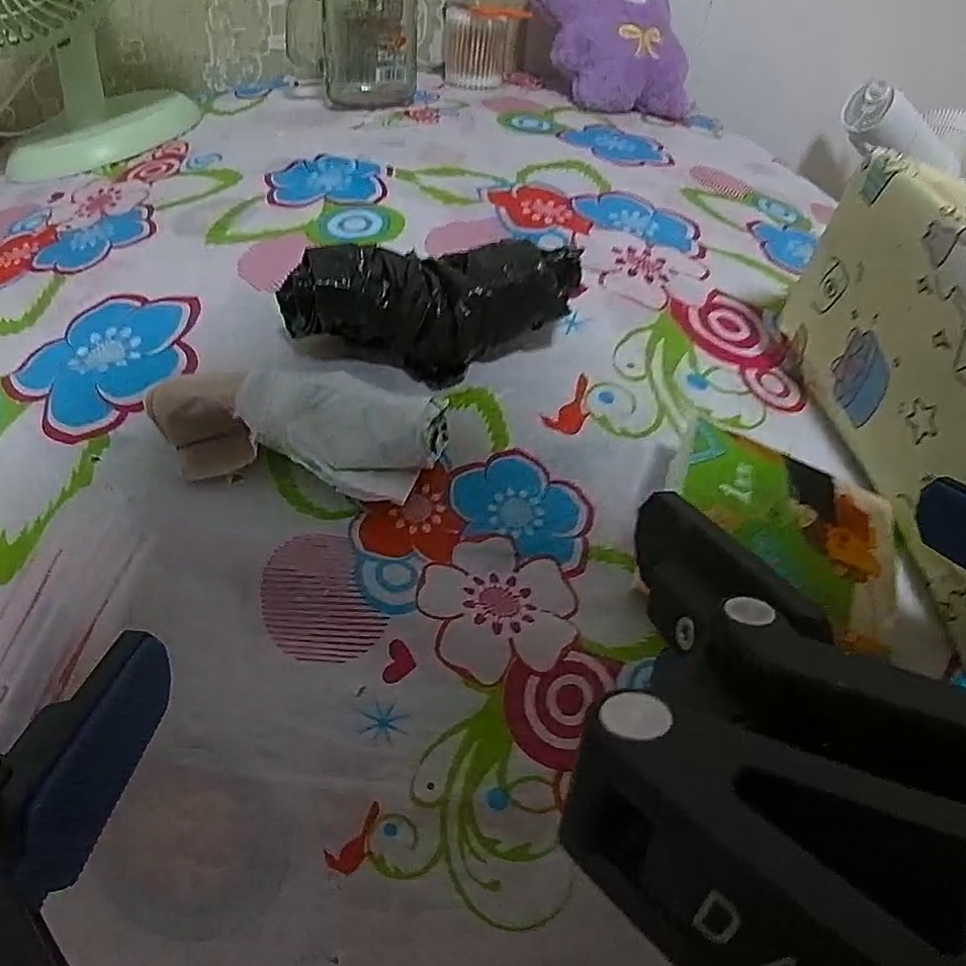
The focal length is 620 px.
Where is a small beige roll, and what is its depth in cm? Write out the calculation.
Position in the image: (200, 431)
Edge pixels: (194, 375), (208, 479)
Apparent size = sqrt((208 - 194)^2 + (479 - 375)^2) = 105 px
Real size: about 3.2 cm
Distance = focal length * real size / apparent size = 620 * 3.2 / 105 = 18.9 cm
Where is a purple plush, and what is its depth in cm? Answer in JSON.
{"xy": [610, 26], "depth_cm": 41.8}
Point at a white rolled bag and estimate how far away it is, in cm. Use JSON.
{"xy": [347, 431], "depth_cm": 17.4}
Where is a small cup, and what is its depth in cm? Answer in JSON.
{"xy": [478, 47], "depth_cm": 46.2}
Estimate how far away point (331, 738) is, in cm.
13.1
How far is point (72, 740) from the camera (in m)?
0.074
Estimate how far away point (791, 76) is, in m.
0.574
